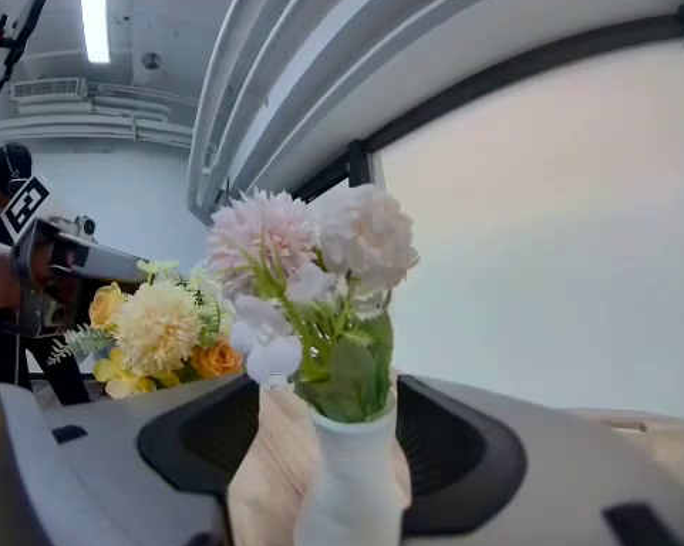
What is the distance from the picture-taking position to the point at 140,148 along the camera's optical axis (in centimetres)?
173.5

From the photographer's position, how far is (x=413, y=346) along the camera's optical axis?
97.2 centimetres

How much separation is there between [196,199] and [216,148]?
0.663m

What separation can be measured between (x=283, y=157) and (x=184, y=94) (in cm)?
197.8

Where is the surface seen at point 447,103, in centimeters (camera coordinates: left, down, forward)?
(-46.2, -71.4, 73.7)

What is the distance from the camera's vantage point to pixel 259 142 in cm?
133.7

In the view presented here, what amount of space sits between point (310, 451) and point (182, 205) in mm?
2849

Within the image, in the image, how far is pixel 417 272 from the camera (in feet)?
3.171

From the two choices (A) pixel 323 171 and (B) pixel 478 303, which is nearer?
(B) pixel 478 303

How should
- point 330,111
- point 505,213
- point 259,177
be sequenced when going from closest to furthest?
point 505,213, point 330,111, point 259,177

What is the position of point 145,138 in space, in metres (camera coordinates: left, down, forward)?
(2.195, -1.568, 1.624)

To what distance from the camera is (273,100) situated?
98.4 centimetres

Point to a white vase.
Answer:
(351, 514)

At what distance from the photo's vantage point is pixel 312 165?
1.323 meters

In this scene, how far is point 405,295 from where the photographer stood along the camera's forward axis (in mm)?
1014

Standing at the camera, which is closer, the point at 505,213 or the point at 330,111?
the point at 505,213

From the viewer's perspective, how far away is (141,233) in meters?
1.809

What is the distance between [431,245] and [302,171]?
1.004 meters
